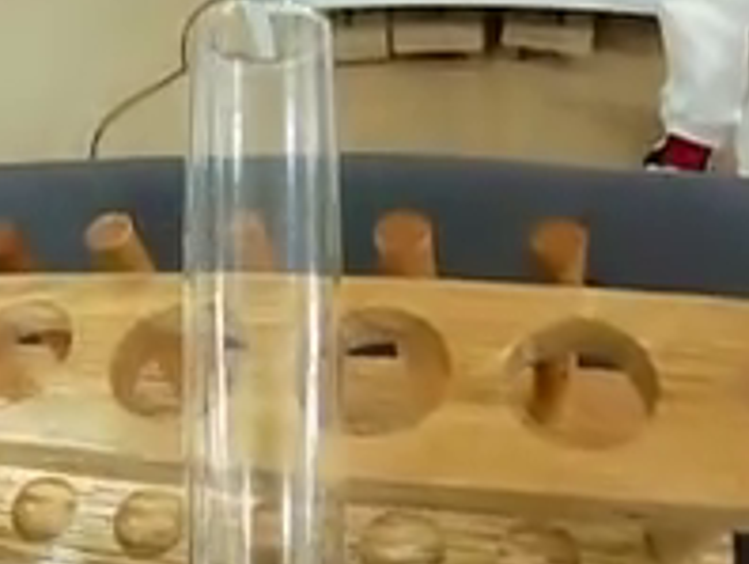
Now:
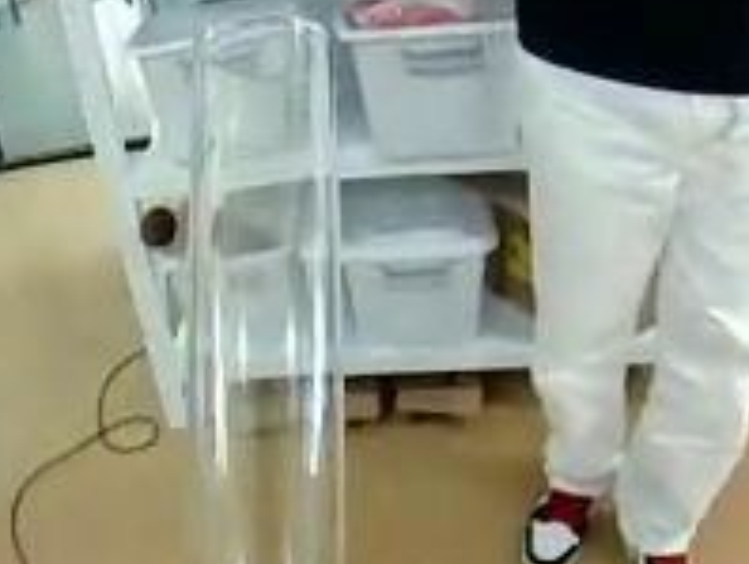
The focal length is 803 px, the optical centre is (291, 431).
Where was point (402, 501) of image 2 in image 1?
[507, 133]
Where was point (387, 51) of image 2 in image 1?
out of view
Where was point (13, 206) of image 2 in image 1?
out of view
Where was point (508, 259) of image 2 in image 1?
out of view
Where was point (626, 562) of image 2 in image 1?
hidden
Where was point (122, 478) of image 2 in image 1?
hidden
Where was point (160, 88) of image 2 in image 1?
out of view
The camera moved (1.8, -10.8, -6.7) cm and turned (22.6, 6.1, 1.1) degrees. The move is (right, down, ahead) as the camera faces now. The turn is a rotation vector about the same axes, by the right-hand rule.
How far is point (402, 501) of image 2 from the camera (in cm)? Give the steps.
Match in image 1: (507, 133)
Lens distortion: too large to triangulate
Depth: about 148.2 cm
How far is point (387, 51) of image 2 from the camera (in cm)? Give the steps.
Match in image 1: out of view, so can't triangulate
Depth: about 109.0 cm
